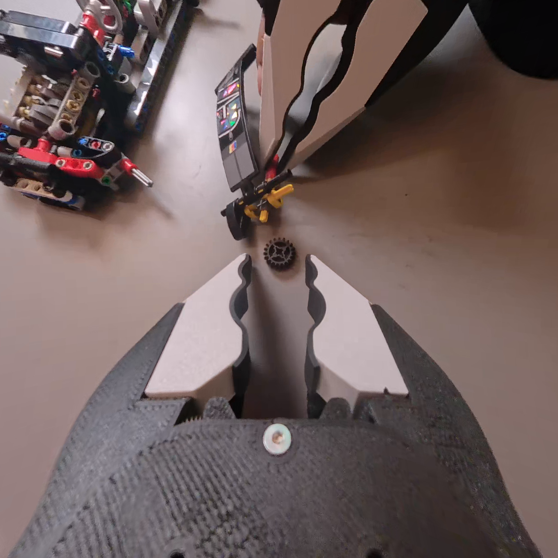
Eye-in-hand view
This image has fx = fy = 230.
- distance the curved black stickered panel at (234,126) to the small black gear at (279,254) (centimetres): 8.1
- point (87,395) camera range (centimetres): 14.3
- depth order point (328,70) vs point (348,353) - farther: point (328,70)
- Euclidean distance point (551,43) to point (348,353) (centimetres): 28.0
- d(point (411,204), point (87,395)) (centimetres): 24.6
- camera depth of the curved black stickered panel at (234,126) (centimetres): 14.1
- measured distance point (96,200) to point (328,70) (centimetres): 20.0
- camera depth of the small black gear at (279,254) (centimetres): 15.5
